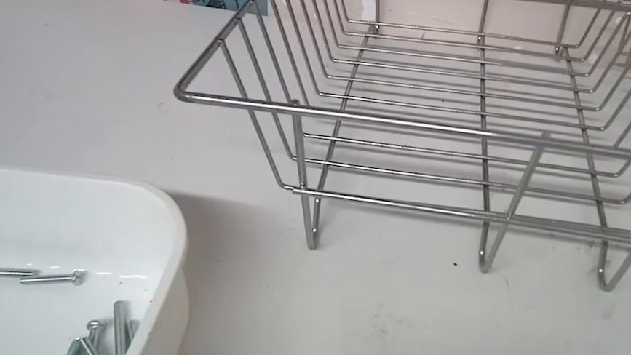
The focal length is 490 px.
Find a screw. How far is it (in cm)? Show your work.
Location: (73, 276)
Edges: (21, 277), (84, 277)
Apparent size = 84 - 21 = 63 px
Physical size ≈ 3.7 cm
Distance from the camera = focal length * physical size / apparent size = 490 * 3.7 / 63 = 28.8 cm
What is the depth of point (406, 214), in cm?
34.9
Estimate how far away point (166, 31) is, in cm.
51.1
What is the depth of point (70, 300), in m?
0.281
